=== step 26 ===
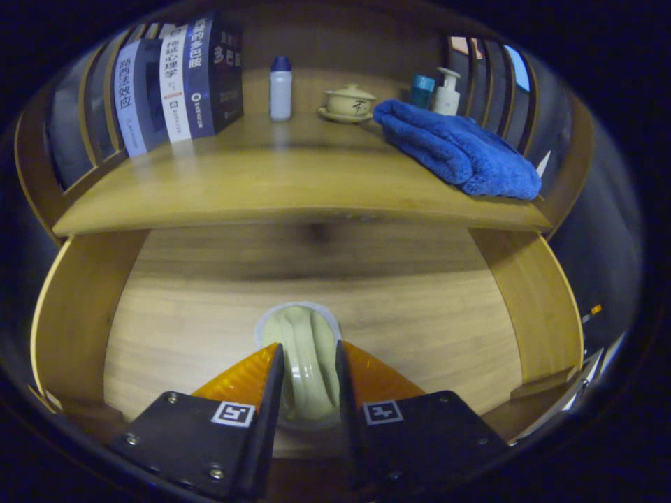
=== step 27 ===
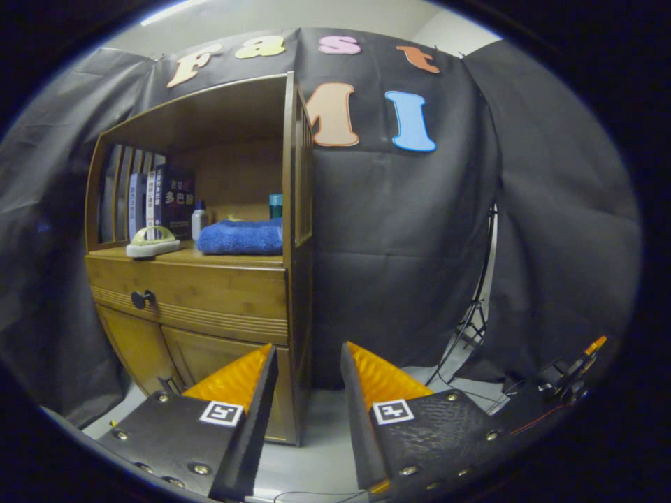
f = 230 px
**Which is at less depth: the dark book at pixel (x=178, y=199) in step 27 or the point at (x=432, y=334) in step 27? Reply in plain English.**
Of the dark book at pixel (x=178, y=199) in step 27 and the point at (x=432, y=334) in step 27, nearest the camera position is the dark book at pixel (x=178, y=199) in step 27.

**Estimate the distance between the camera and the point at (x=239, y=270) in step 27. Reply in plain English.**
The distance between the lens and the point at (x=239, y=270) in step 27 is 33.7 cm.

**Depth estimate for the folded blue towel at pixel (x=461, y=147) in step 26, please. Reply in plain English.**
The photo places the folded blue towel at pixel (x=461, y=147) in step 26 at a depth of 15.2 cm.

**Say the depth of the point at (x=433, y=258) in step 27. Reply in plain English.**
The distance between the lens and the point at (x=433, y=258) in step 27 is 80.1 cm.

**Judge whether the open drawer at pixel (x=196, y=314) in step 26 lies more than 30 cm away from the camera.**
No

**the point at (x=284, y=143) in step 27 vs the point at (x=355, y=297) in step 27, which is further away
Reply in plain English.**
Given the point at (x=284, y=143) in step 27 and the point at (x=355, y=297) in step 27, the farther one from the lens is the point at (x=355, y=297) in step 27.

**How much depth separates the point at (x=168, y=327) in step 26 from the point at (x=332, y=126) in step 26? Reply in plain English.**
Along the optical axis, the point at (x=332, y=126) in step 26 is offset behind the point at (x=168, y=327) in step 26 by 11.0 cm.

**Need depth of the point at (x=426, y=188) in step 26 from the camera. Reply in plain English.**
The photo places the point at (x=426, y=188) in step 26 at a depth of 16.9 cm.

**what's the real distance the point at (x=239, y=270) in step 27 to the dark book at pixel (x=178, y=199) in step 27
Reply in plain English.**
Measured point to point, the point at (x=239, y=270) in step 27 and the dark book at pixel (x=178, y=199) in step 27 are 49.2 cm apart.

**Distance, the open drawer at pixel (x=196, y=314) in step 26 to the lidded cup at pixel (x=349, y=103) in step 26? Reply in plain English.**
The segment joining the open drawer at pixel (x=196, y=314) in step 26 and the lidded cup at pixel (x=349, y=103) in step 26 has a length of 37.0 cm.

